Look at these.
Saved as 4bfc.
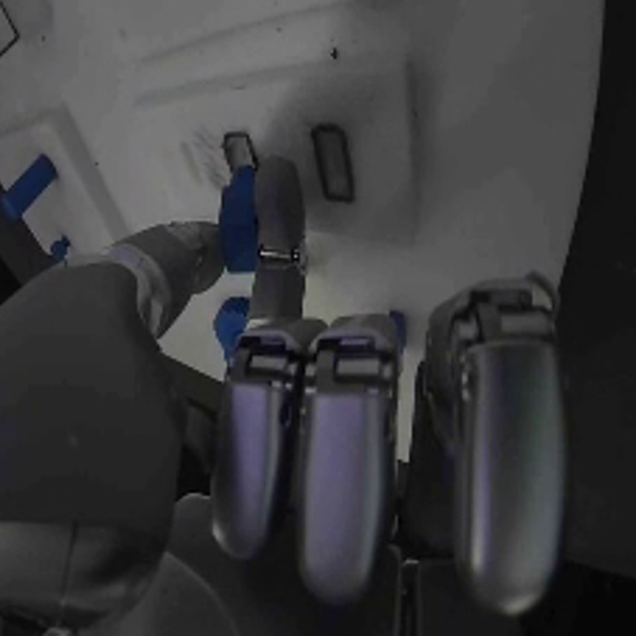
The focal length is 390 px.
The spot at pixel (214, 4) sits 0.096 m from the camera.
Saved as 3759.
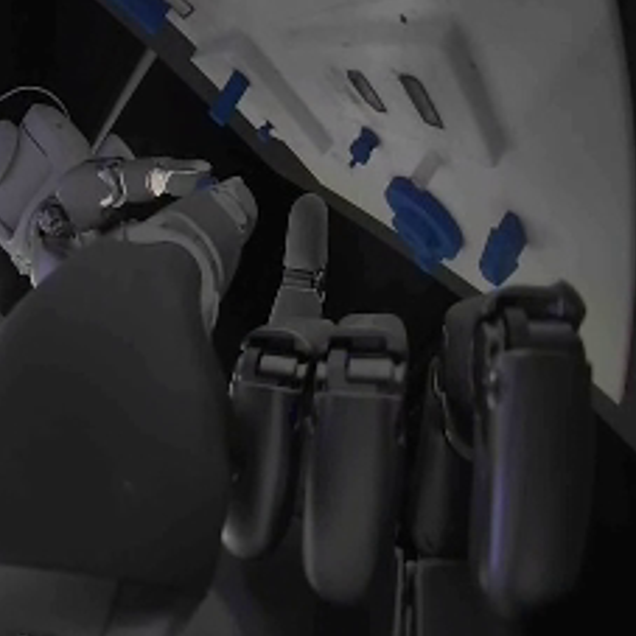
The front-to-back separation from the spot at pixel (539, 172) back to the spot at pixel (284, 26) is 0.057 m.
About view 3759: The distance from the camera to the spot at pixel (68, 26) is 0.945 m.
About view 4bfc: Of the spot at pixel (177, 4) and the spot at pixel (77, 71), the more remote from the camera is the spot at pixel (77, 71).
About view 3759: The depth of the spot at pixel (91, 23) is 0.987 m.
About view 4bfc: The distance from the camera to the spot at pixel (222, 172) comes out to 0.143 m.
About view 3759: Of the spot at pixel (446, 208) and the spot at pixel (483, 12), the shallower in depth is the spot at pixel (483, 12).
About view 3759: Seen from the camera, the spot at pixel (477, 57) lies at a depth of 0.111 m.
